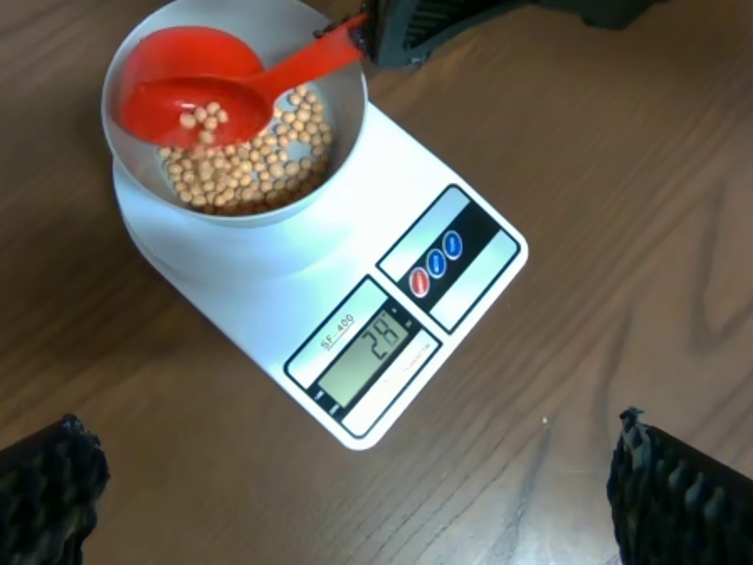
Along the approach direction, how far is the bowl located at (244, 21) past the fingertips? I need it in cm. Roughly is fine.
The bowl located at (244, 21) is 22 centimeters ahead.
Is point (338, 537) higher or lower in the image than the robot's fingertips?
Point (338, 537) is lower in the image.
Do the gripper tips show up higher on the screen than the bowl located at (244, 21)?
No.
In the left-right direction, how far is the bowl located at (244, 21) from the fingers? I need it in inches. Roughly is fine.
I'd say 2 inches to the left.
